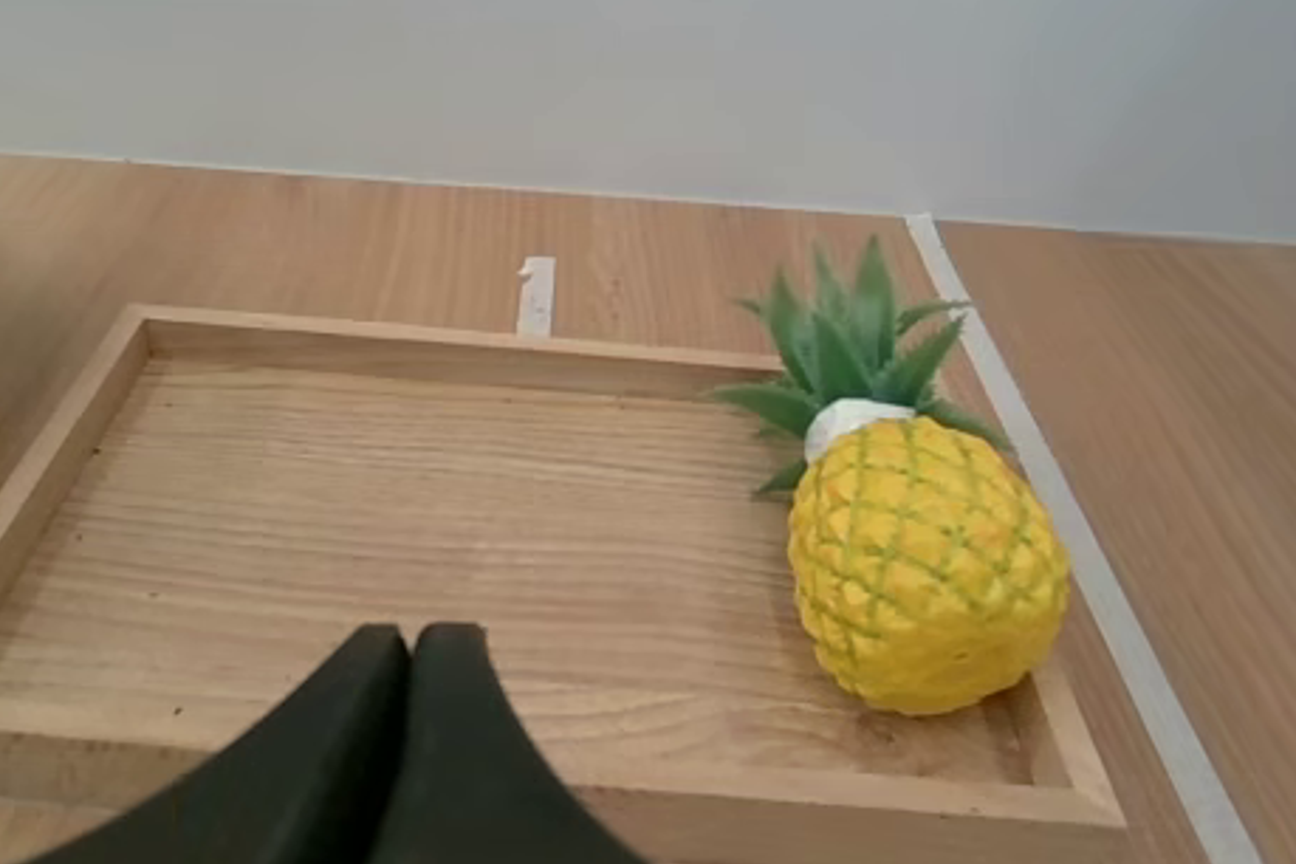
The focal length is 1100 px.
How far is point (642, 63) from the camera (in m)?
0.447
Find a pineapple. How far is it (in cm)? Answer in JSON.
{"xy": [924, 552], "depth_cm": 22.5}
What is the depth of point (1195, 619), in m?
0.297
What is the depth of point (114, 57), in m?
0.455
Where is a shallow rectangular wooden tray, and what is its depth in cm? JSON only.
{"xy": [247, 487], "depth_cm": 30.6}
